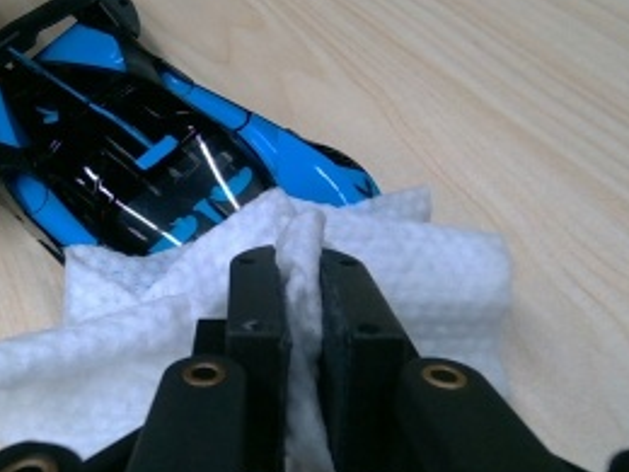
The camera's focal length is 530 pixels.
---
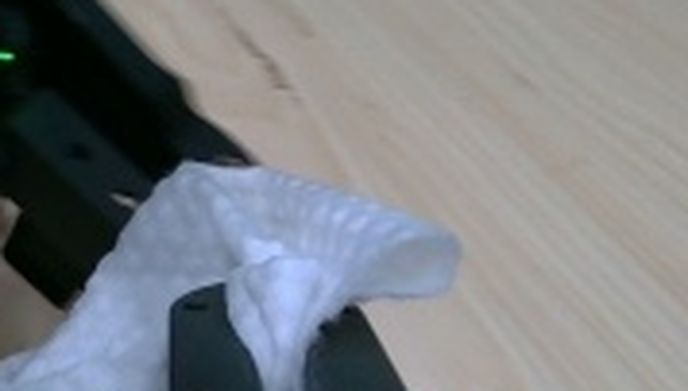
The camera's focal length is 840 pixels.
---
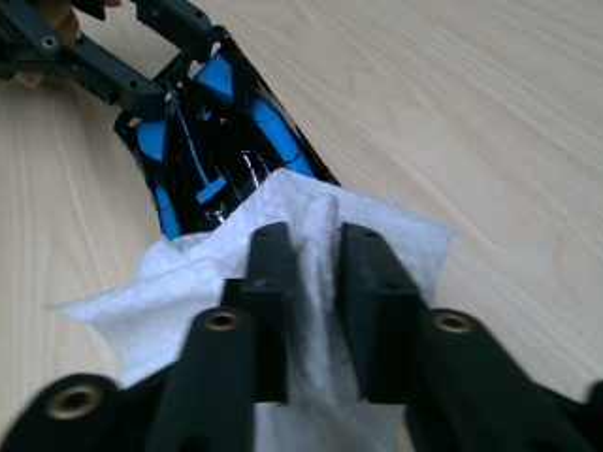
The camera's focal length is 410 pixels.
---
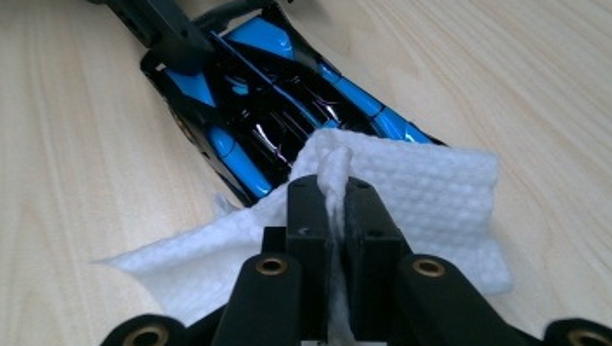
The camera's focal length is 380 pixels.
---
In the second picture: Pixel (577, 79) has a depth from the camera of 32.0cm.
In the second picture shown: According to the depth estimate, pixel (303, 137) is 27.5cm from the camera.
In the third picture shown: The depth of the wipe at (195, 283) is 9.3cm.
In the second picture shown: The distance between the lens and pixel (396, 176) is 26.7cm.
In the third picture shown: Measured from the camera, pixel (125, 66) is 16.1cm away.
